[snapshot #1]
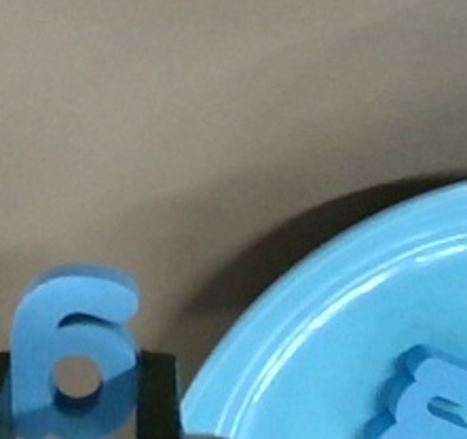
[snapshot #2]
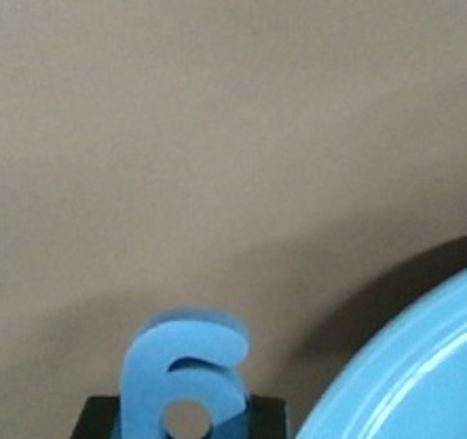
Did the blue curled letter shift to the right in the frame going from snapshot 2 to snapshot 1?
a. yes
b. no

b

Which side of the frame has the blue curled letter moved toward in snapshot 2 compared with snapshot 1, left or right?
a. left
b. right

b

